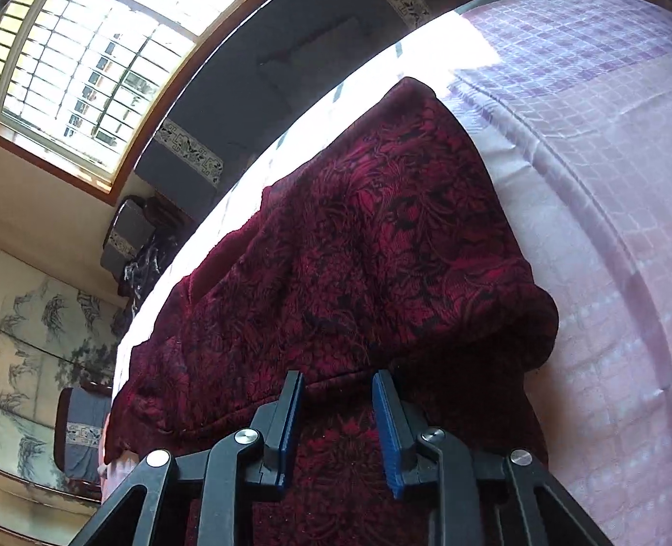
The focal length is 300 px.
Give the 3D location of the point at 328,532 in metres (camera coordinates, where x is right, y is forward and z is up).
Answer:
(-0.004, 0.091, -0.109)

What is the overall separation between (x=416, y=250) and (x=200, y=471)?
0.100 m

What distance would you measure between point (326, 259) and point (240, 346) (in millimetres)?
83

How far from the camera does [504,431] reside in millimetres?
77

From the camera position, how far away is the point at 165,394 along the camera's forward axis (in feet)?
0.746

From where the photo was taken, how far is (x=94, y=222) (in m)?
1.339

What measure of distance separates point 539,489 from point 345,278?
4.41 inches

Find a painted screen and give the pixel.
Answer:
(25,323)

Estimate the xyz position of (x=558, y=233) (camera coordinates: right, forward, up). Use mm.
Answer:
(93, 100, 20)

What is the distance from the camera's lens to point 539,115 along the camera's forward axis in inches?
4.71

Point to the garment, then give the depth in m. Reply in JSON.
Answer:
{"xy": [364, 246], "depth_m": 0.128}

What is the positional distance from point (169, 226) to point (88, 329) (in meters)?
1.140

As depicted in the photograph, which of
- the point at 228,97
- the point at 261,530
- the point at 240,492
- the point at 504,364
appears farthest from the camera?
the point at 228,97

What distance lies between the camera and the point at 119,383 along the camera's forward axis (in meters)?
0.563

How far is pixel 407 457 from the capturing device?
0.065 m

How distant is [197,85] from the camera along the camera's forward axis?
895 mm

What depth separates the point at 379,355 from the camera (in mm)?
113

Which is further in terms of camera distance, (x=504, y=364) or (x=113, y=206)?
(x=113, y=206)

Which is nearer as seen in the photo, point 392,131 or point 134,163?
point 392,131
